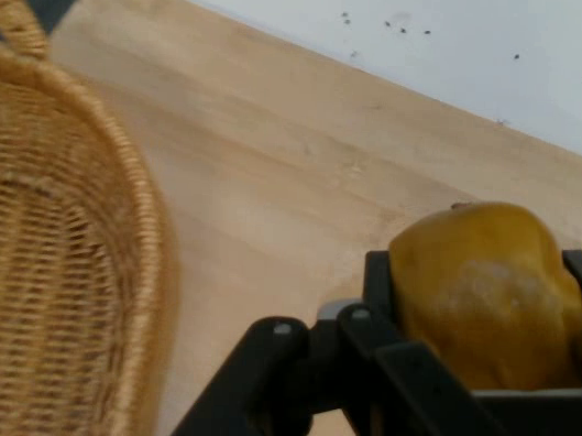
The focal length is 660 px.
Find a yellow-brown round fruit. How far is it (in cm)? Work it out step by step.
Location: (484, 293)
Edge pixels: (397, 302), (581, 292)
Size in the image = √((581 - 397)² + (302 - 292)²) = 184 px
Actual size ≈ 4.1 cm
Depth = focal length × actual size / size in the image = 660 × 4.1 / 184 = 14.7 cm
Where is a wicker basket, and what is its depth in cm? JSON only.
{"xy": [66, 239], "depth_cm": 34.7}
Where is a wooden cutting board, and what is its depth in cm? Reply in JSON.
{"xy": [276, 161], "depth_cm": 37.0}
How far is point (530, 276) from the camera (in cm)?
14.6
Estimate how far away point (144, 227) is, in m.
0.268
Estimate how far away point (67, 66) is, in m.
0.398
